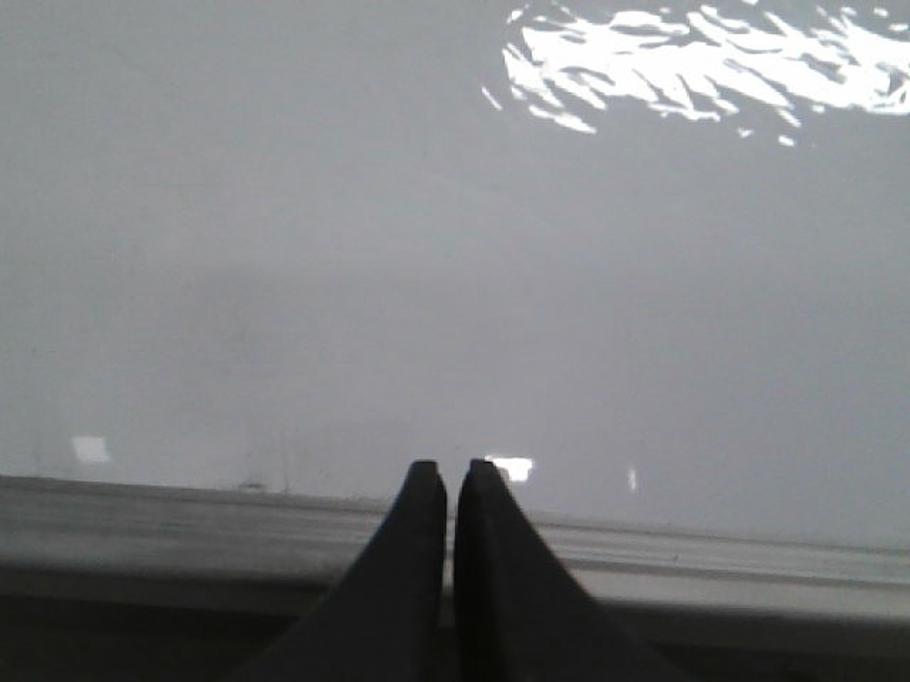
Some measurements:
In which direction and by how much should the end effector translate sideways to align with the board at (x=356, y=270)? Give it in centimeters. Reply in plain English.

The left/right gap between the gripper fingers and the board at (x=356, y=270) measures 2.3 centimeters left.

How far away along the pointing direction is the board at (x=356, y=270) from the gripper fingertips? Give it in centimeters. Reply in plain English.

The gripper's remaining advance to be level with the board at (x=356, y=270) is 6.9 centimeters.

